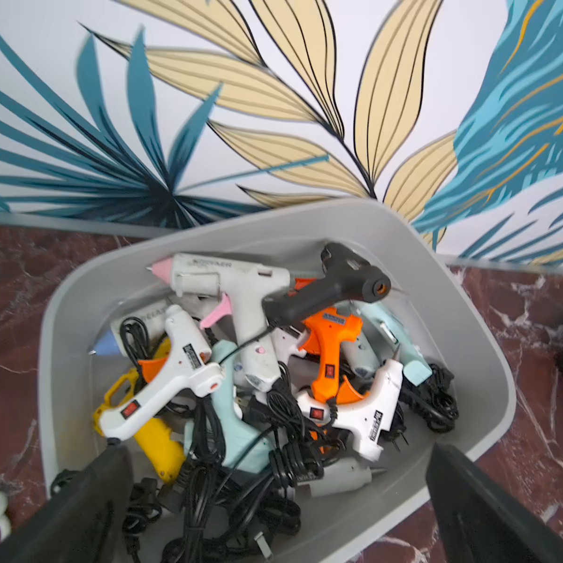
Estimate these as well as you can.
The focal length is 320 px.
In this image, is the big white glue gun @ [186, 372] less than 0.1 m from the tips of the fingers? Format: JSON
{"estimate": false}

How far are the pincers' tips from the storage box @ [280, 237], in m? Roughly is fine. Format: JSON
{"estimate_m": 0.36}

